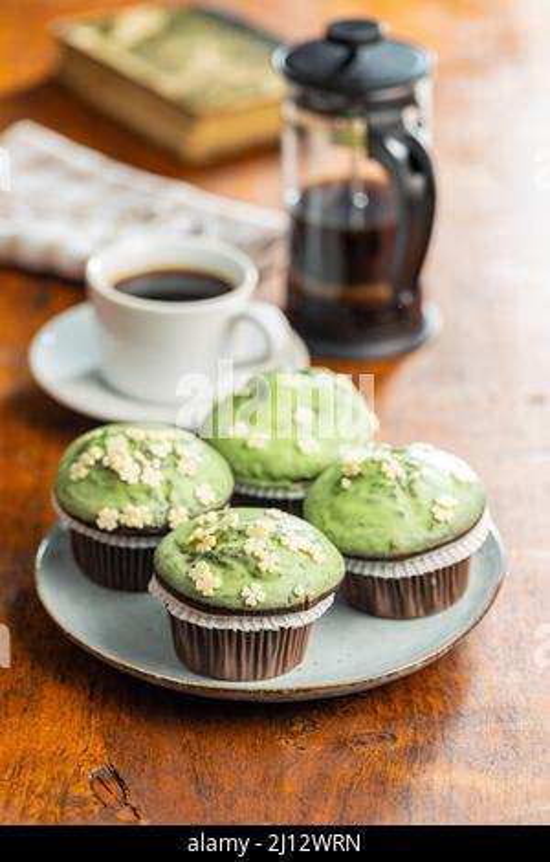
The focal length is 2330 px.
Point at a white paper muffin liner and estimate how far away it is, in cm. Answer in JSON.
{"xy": [235, 618], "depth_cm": 94.3}
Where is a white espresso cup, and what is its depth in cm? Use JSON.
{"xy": [175, 323], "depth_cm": 118.3}
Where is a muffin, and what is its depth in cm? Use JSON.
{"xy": [244, 591], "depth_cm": 94.1}
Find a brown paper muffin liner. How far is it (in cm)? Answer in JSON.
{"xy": [239, 639], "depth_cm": 94.7}
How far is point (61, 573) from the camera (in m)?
1.035
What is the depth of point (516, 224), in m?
1.426
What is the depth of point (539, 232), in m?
1.413
